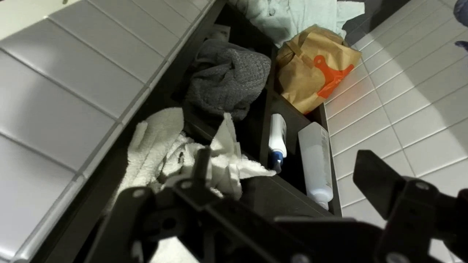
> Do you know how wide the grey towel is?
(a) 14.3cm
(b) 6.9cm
(a)
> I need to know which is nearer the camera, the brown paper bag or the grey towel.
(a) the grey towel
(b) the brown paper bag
(a)
